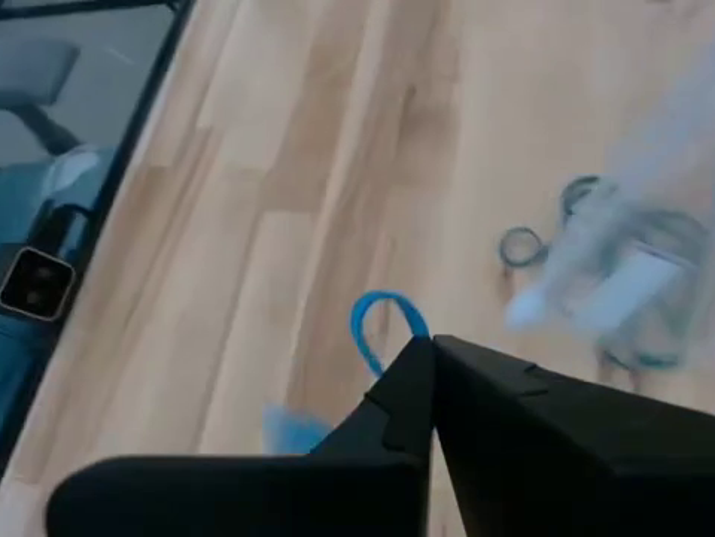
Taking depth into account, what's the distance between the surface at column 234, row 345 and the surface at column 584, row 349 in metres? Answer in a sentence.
Between the surface at column 234, row 345 and the surface at column 584, row 349, the distance is 0.210 m.
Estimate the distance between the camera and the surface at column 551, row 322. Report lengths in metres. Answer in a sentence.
The depth of the surface at column 551, row 322 is 0.258 m.
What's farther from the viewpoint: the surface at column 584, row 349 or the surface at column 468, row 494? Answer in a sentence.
Seen from the camera, of the surface at column 584, row 349 and the surface at column 468, row 494 the further one is the surface at column 584, row 349.
